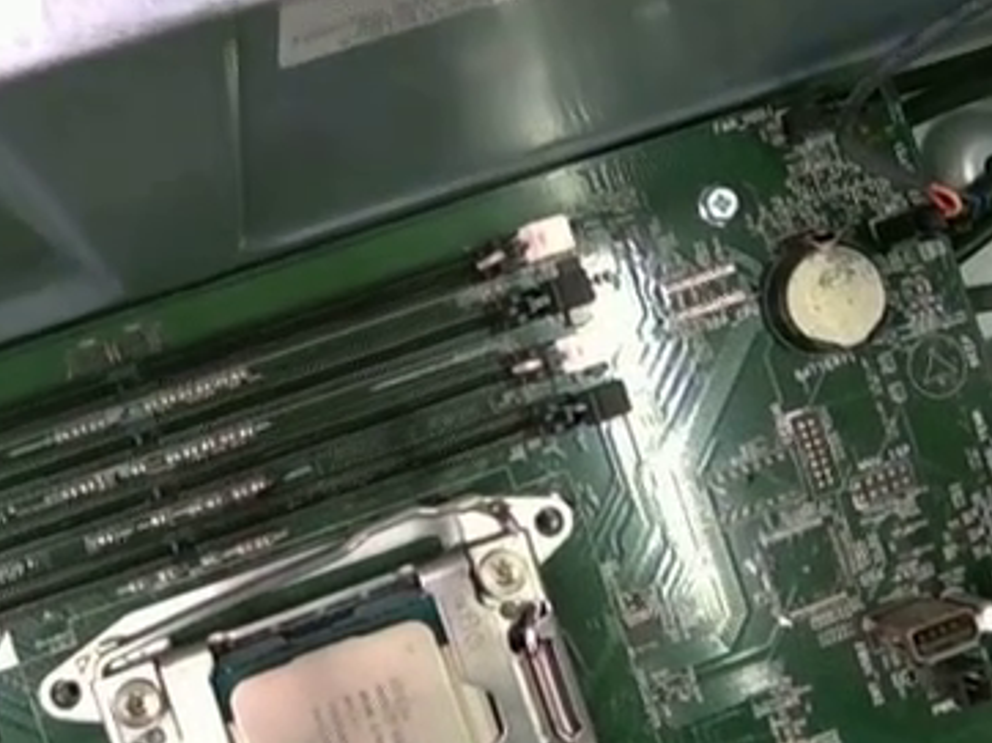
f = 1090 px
Range to the round coin battery? Roughly is fine.
21 centimetres

Is the breadth of the round coin battery smaller than 1 centimetre?
No

So how far is the round coin battery at column 828, row 294 from the cpu at column 343, row 733? Roughly is fine.
12 centimetres

